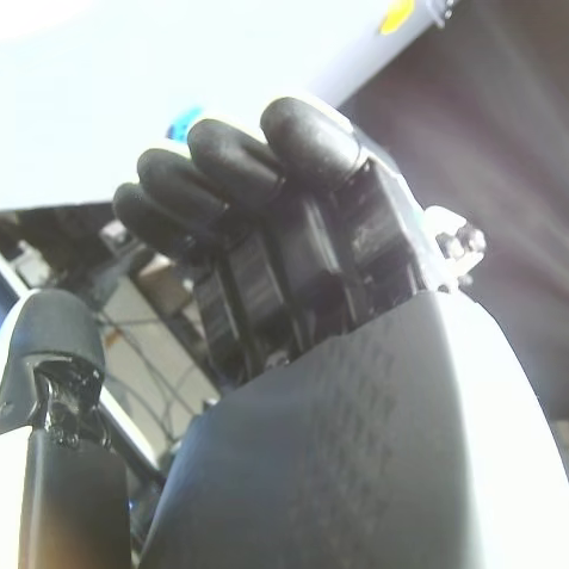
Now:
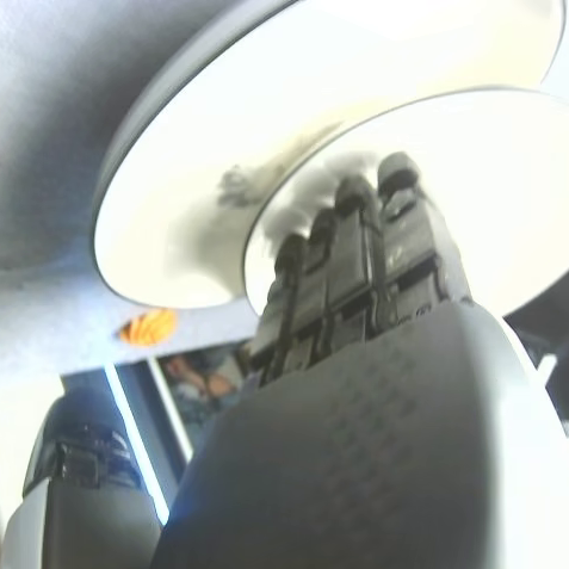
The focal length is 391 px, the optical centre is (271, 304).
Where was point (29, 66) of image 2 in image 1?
out of view
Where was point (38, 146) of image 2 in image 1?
out of view
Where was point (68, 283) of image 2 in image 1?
out of view
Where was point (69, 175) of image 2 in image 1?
out of view
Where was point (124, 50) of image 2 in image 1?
out of view
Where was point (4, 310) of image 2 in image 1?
out of view
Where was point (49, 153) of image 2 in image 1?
out of view
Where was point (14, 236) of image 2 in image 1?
out of view
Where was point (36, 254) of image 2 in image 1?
out of view
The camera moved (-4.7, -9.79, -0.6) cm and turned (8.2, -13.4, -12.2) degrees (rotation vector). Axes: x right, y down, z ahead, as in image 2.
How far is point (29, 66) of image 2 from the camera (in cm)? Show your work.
Same point in image 1: out of view, so can't triangulate
Depth by eye ~ 9.2 cm
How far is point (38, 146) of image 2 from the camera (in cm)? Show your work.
Same point in image 1: out of view, so can't triangulate
Depth by eye ~ 11.3 cm
